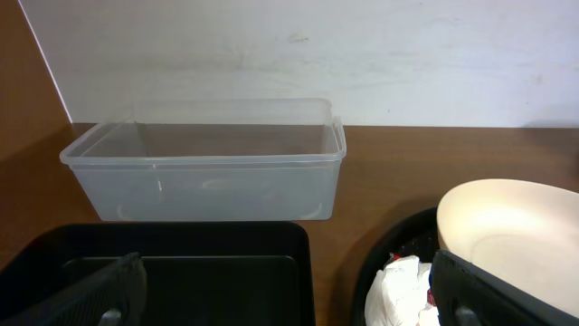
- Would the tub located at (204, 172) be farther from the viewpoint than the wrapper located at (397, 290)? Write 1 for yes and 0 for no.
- 1
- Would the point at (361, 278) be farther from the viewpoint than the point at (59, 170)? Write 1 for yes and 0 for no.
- 0
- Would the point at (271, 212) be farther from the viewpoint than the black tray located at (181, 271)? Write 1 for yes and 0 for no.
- 1
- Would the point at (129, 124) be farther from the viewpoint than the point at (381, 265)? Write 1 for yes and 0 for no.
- 1
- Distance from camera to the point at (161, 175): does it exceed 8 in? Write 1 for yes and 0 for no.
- 1
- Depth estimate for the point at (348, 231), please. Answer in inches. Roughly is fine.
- 14 in
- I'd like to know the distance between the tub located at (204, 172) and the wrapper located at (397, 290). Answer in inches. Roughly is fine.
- 8 in
